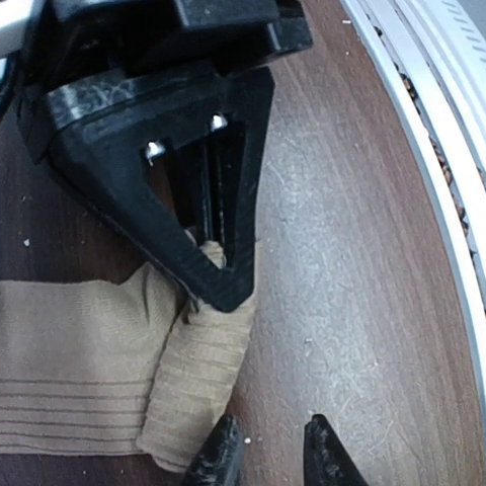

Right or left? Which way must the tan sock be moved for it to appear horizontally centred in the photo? right
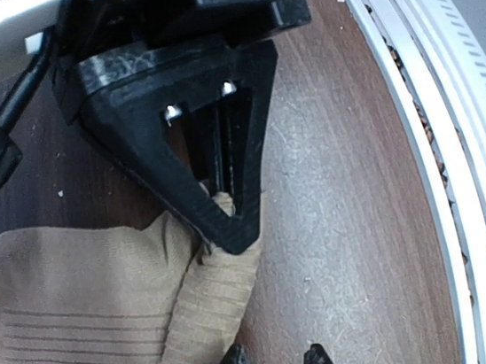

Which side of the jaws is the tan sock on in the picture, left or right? left
